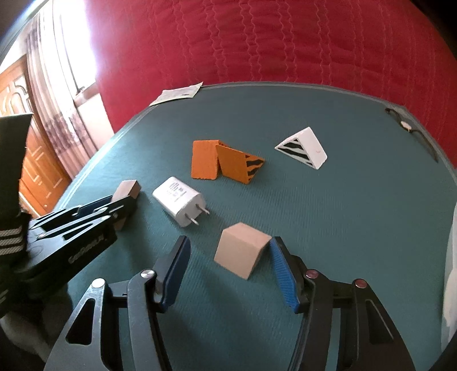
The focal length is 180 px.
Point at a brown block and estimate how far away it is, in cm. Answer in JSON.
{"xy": [242, 244], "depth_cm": 11.1}
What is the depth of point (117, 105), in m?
0.591
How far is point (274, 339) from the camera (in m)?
0.080
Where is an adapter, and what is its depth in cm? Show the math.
Position in the image: (181, 201)
Endpoints: (169, 214), (194, 190)
Size in the image = √((194 - 169)² + (214 - 190)²) = 35 px
Physical size ≈ 2.8 cm
Distance = focal length × physical size / size in the image = 180 × 2.8 / 35 = 14.4 cm
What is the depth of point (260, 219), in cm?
14.1
